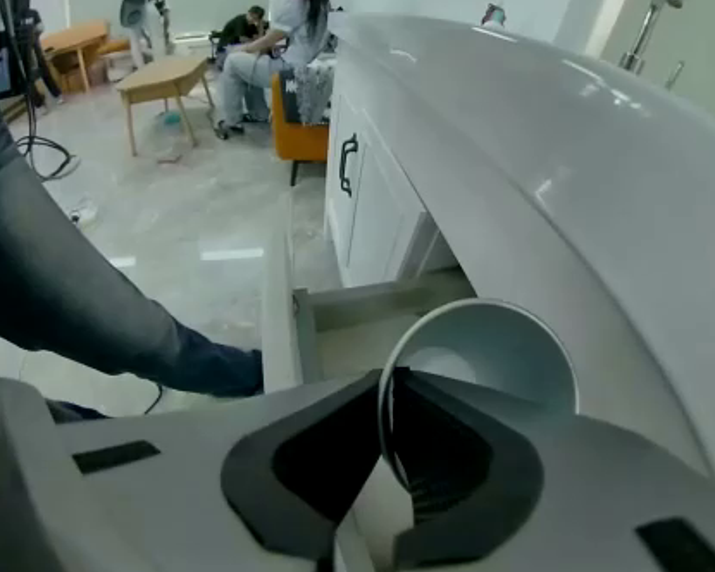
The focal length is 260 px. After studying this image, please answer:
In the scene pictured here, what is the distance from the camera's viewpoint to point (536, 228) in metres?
0.106

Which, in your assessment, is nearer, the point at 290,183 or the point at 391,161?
the point at 391,161

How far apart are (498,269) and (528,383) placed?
0.220 feet

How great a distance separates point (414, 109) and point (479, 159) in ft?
0.382

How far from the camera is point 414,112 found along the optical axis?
0.207 meters

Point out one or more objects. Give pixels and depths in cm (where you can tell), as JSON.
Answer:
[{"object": "sink", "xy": [619, 205]}, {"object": "white cup", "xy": [497, 352], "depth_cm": 12.1}, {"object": "open drawer", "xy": [357, 304], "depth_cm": 26.1}]

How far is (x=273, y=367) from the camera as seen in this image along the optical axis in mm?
142

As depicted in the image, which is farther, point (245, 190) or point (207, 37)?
point (207, 37)

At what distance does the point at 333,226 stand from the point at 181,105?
1320 mm

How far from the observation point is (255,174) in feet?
4.073

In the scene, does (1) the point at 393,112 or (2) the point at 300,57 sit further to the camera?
(2) the point at 300,57

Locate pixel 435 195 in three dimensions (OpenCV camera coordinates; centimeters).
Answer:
(6.5, -7.5, 20.0)

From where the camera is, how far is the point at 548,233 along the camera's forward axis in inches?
3.92

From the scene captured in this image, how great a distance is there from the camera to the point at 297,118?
0.935 m

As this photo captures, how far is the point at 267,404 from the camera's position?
0.274 feet

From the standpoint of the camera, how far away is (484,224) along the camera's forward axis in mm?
147

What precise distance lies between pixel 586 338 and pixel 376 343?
216 mm

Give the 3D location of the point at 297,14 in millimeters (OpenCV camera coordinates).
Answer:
(-368, -1354, 887)
